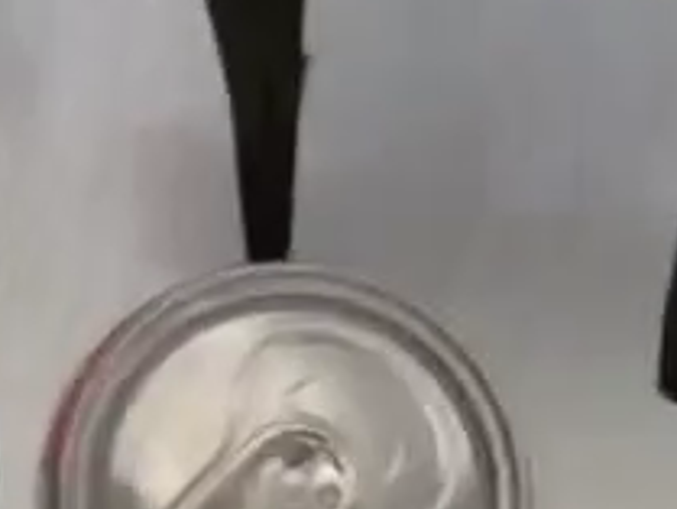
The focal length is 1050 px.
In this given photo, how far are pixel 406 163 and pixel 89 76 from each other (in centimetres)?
8.4

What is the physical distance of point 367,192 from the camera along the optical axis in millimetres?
263

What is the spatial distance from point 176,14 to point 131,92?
0.025 metres

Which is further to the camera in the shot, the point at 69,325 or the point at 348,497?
the point at 69,325

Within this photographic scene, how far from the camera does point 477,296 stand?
258 millimetres

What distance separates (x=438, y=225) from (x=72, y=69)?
0.331ft

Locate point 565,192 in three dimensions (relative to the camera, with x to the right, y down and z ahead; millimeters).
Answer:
(56, -15, 269)

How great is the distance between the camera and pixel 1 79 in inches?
10.32

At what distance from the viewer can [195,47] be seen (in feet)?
0.890

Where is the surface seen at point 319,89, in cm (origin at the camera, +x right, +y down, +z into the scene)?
(-0.6, -4.2, 27.1)

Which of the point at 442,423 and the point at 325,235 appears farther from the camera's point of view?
the point at 325,235

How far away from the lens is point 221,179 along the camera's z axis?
0.260 m

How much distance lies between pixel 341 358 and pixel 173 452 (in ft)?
0.080

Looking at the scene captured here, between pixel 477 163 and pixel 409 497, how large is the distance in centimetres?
14.9

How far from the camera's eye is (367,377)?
135 millimetres

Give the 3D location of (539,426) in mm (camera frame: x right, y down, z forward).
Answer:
(46, 40, 249)

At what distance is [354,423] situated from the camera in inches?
5.26

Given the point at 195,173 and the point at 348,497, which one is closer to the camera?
the point at 348,497

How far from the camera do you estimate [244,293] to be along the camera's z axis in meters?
0.136

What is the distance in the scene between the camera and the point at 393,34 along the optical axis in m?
0.278

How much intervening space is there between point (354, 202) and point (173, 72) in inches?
2.27
